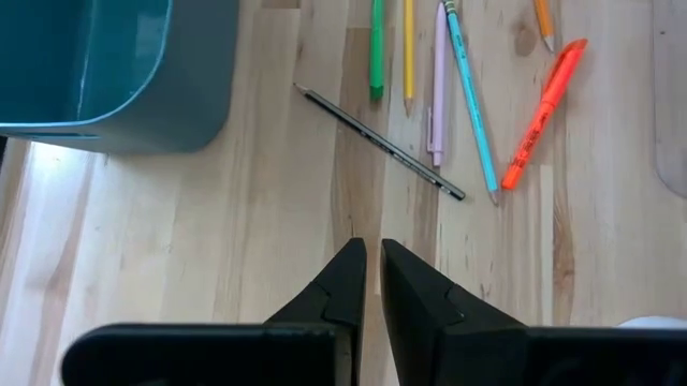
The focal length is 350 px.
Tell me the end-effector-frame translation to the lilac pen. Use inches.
2.6 in to the right, 1.6 in up and 8.2 in forward to get there.
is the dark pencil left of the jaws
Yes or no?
no
